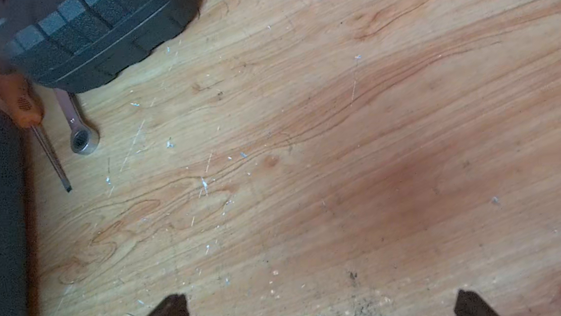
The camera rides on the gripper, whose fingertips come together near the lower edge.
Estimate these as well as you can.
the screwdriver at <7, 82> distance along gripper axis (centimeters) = 19.7
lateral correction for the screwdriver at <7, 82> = left
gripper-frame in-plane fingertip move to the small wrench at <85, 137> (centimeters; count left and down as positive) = (+18.2, +3.9)
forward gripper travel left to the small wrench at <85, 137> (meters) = 0.160
